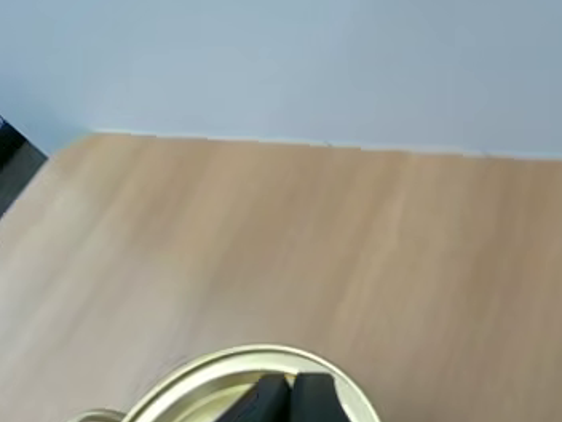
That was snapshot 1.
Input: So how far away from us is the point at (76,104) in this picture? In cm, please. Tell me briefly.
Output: Somewhere near 67 centimeters.
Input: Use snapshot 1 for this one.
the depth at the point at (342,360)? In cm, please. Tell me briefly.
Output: Close to 39 centimeters.
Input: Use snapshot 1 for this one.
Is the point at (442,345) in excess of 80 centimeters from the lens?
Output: nope
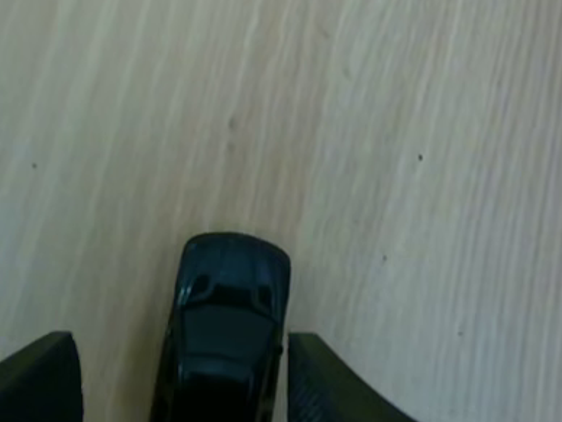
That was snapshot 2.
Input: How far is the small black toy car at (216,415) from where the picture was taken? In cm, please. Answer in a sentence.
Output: The depth is 12 centimeters.
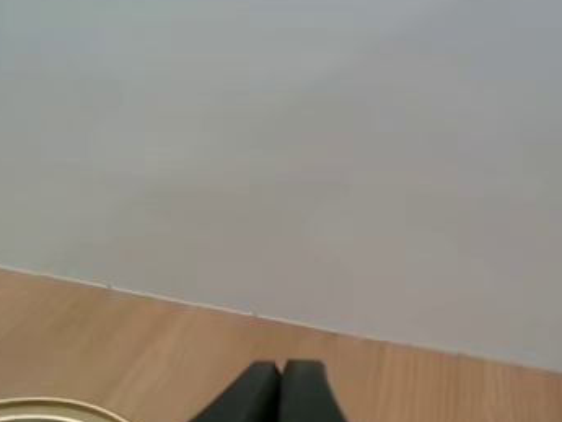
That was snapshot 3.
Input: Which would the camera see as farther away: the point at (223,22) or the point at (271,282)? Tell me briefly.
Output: The point at (271,282).
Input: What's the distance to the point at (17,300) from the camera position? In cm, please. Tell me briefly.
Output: Maybe 58 centimeters.
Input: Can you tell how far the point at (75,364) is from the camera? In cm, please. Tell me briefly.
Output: 50 centimeters.
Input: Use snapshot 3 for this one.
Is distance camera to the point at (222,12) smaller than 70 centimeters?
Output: yep
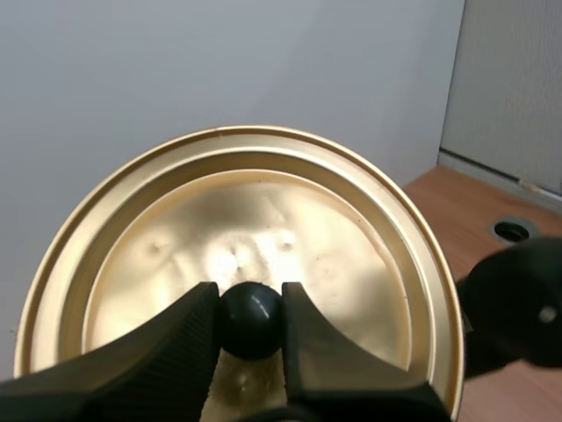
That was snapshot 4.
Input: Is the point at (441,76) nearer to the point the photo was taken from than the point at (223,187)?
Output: nope
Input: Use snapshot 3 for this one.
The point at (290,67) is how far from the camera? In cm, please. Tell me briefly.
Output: Roughly 45 centimeters from the viewpoint.
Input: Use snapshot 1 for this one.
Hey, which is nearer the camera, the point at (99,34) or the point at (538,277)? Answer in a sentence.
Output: It's the point at (538,277).
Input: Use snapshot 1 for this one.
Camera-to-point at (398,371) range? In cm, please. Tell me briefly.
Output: Looks like 37 centimeters.
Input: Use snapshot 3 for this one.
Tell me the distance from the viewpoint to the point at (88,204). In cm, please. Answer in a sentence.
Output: I'd estimate 56 centimeters.
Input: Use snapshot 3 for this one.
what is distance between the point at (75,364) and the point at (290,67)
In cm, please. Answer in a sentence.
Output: I'd say 28 centimeters.
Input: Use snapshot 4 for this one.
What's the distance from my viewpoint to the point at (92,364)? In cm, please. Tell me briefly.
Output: 7 centimeters.
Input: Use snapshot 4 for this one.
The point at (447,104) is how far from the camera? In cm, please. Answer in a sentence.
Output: It's roughly 71 centimeters from the lens.
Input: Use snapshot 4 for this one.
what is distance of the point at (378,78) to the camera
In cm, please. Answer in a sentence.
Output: That's 54 centimeters.
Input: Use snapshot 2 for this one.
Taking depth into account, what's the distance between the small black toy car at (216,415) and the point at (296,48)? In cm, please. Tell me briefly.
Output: 10 centimeters or so.
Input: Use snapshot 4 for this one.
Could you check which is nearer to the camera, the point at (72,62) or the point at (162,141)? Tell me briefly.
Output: The point at (72,62), I think.
